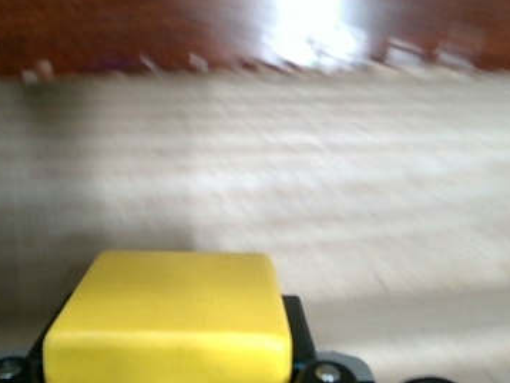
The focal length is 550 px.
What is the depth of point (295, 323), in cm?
13.6
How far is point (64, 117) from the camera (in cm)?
19.5
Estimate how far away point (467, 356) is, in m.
0.19
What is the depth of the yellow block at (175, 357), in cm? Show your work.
Actual size ≈ 5.0 cm
Opposite edges: (43, 357), (289, 357)
Size in the image = 289 - 43 = 246 px
Distance from the camera = focal length × actual size / size in the image = 550 × 5.0 / 246 = 11.2 cm
